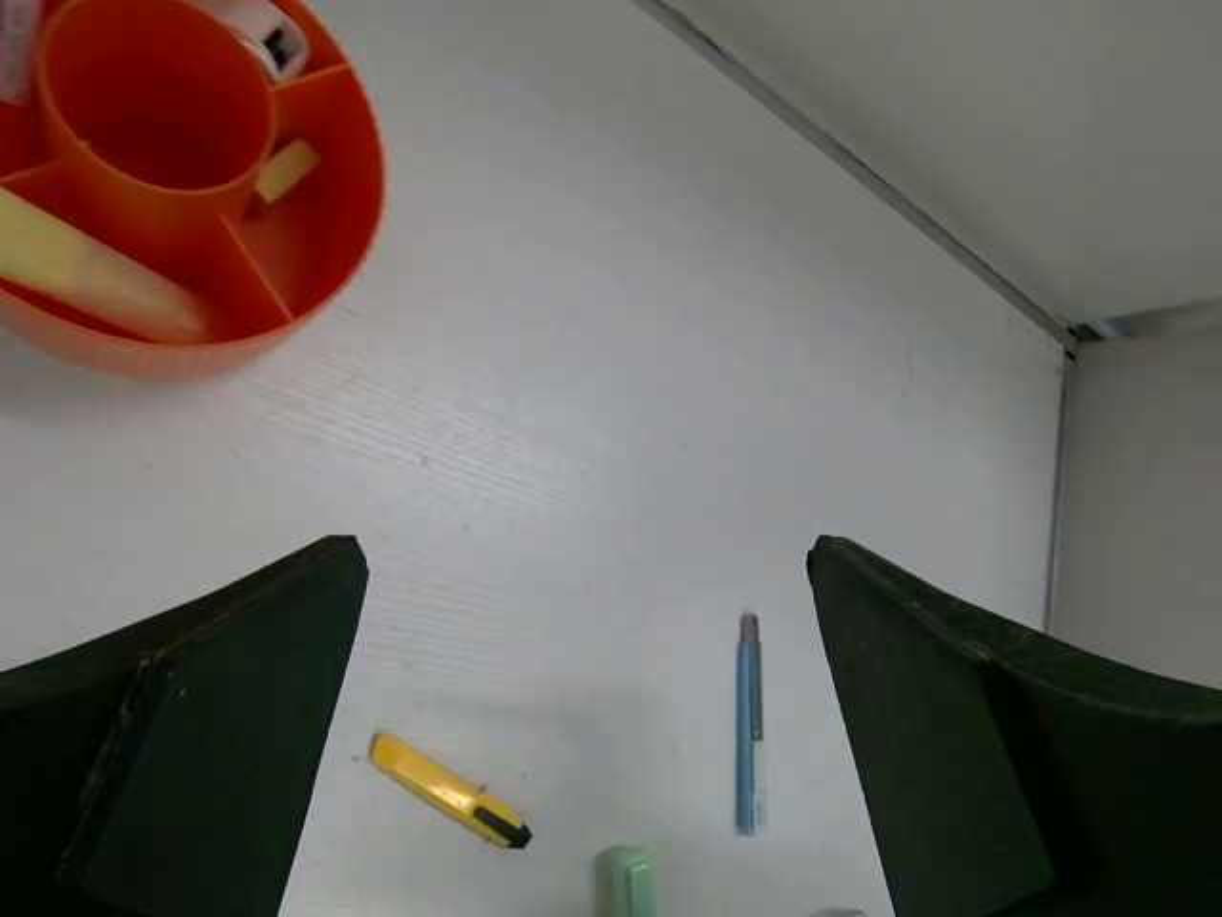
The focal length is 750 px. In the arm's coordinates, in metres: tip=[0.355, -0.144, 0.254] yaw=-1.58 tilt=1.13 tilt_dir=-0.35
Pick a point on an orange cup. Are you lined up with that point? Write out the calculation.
Orange cup: at (359, 211)
Going straight down, the gripper lands at: (304, 560)
Gap right in the image ≈ -0.003 m
Gap up in the image ≈ 0.138 m
Image right, in the arm's axes = (cos(yaw), sin(yaw)) = (cos(-1.58), sin(-1.58)) = (-0.009, -1.000)
Image up, in the arm's axes = (-sin(yaw), cos(yaw)) = (1.000, -0.009)
Move = gap right · image right + gap up · image up = -0.003 · (-0.009, -1.000) + 0.138 · (1.000, -0.009) = (0.138, 0.002) m
New position = tip + move = (0.355, -0.144) + (0.138, 0.002) = (0.493, -0.142) m
Distance to move = √(0.138² + 0.002²) = 0.138 m
Lined up (within 0.02 m)? 0.138 ≥ 0.02, so no
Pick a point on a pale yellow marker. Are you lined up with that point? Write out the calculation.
Pale yellow marker: at (96, 272)
Going straight down, the gripper lands at: (304, 560)
Gap right in the image ≈ -0.087 m
Gap up in the image ≈ 0.090 m
Image right, in the arm's axes = (cos(yaw), sin(yaw)) = (cos(-1.58), sin(-1.58)) = (-0.009, -1.000)
Image up, in the arm's axes = (-sin(yaw), cos(yaw)) = (1.000, -0.009)
Move = gap right · image right + gap up · image up = -0.087 · (-0.009, -1.000) + 0.090 · (1.000, -0.009) = (0.091, 0.086) m
New position = tip + move = (0.355, -0.144) + (0.091, 0.086) = (0.446, -0.058) m
Distance to move = √(0.091² + 0.086²) = 0.125 m
Lined up (within 0.02 m)? 0.125 ≥ 0.02, so no
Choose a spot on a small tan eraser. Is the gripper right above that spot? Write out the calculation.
Small tan eraser: at (287, 169)
Going straight down, the gripper lands at: (304, 560)
Gap right in the image ≈ -0.027 m
Gap up in the image ≈ 0.158 m
Image right, in the arm's axes = (cos(yaw), sin(yaw)) = (cos(-1.58), sin(-1.58)) = (-0.009, -1.000)
Image up, in the arm's axes = (-sin(yaw), cos(yaw)) = (1.000, -0.009)
Move = gap right · image right + gap up · image up = -0.027 · (-0.009, -1.000) + 0.158 · (1.000, -0.009) = (0.158, 0.026) m
New position = tip + move = (0.355, -0.144) + (0.158, 0.026) = (0.513, -0.118) m
Distance to move = √(0.158² + 0.026²) = 0.160 m
Lined up (within 0.02 m)? 0.160 ≥ 0.02, so no
